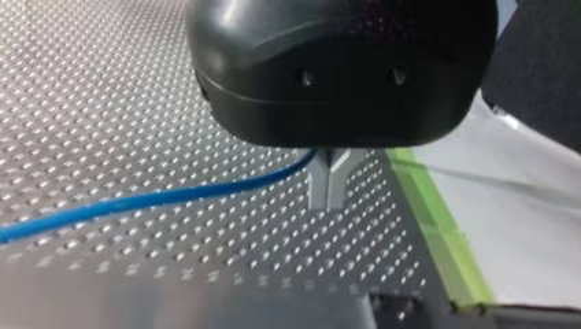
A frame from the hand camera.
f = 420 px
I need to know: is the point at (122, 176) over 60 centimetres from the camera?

no

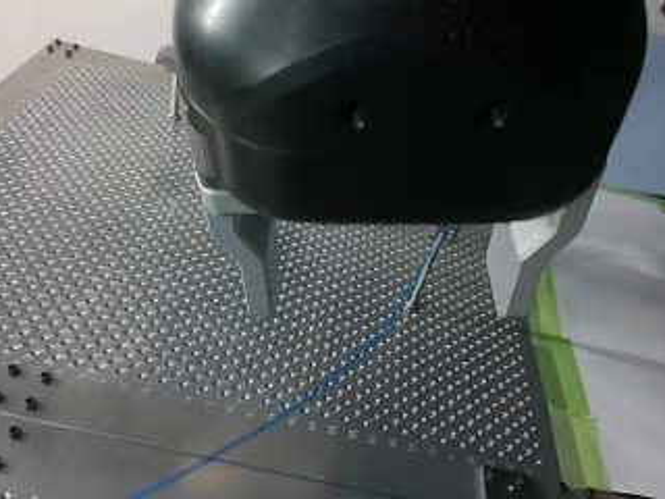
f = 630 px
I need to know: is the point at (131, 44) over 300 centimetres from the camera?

no

